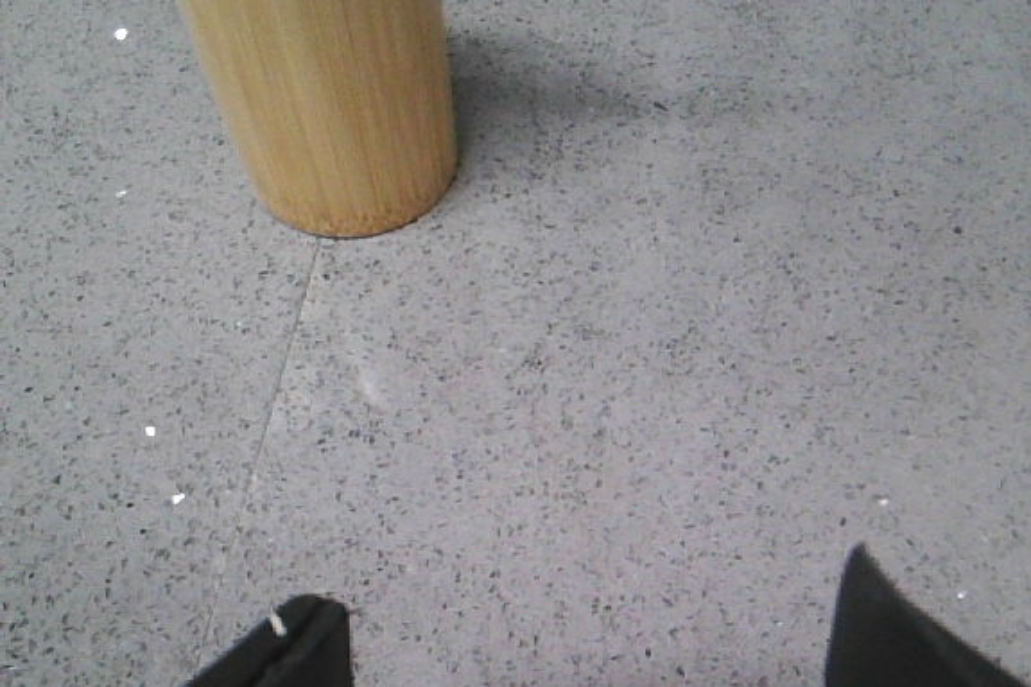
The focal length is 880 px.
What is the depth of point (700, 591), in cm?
26.6
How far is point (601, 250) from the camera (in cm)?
32.9
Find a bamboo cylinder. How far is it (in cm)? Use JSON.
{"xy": [332, 88], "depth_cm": 27.4}
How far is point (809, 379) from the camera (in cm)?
30.2
